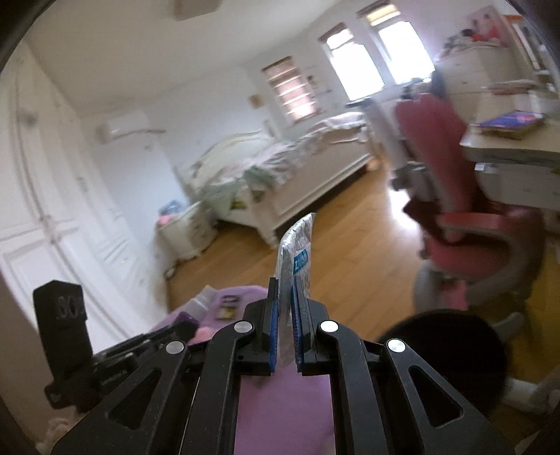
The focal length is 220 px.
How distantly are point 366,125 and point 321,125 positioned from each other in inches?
27.46

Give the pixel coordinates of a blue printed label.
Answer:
(300, 262)

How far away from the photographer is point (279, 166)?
177.3cm

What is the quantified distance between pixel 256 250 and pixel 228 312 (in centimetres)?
160.0

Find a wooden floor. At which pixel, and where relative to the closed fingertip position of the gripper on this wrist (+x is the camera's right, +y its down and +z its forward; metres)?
[349, 259], offset (0.429, 0.126, 1.176)

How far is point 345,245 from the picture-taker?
4.774ft

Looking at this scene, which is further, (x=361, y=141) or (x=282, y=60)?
(x=282, y=60)

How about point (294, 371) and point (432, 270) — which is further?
point (432, 270)

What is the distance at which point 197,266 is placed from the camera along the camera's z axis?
243.1cm

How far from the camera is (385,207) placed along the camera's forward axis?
162.1cm

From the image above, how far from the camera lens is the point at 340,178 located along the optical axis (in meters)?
2.206

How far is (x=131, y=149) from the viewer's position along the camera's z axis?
2.459 metres

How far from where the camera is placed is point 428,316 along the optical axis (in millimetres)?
315

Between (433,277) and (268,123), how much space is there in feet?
13.128

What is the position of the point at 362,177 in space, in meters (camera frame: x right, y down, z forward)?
(0.964, -0.666, 2.396)

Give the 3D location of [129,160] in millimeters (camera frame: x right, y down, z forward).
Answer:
(-2175, -1045, 2426)

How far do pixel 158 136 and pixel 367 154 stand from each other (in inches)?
126.77

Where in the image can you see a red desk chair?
(455, 196)

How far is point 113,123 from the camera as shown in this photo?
2.009 metres

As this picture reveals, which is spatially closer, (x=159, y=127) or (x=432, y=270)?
(x=432, y=270)
